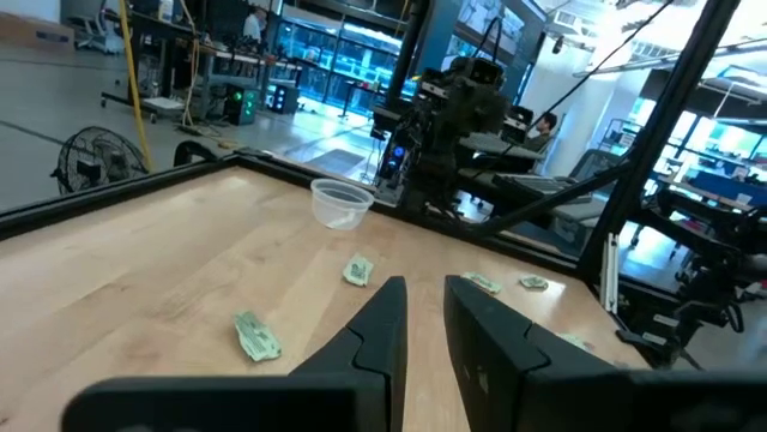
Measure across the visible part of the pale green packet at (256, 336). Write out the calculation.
True size ≈ 2.9 cm
Endpoints: (242, 347), (268, 328)
Apparent size = √((268 − 242)² + (347 − 328)²) = 32 px
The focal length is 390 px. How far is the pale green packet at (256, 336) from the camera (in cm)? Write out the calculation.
Distance = focal length × true size / apparent size = 390 × 2.9 / 32 = 35.3 cm
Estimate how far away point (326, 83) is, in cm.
481.6
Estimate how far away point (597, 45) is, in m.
4.44
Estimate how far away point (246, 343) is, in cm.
33.4
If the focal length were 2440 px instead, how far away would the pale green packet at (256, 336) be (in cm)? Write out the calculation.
Distance = focal length × true size / apparent size = 2440 × 2.9 / 32 = 221.1 cm
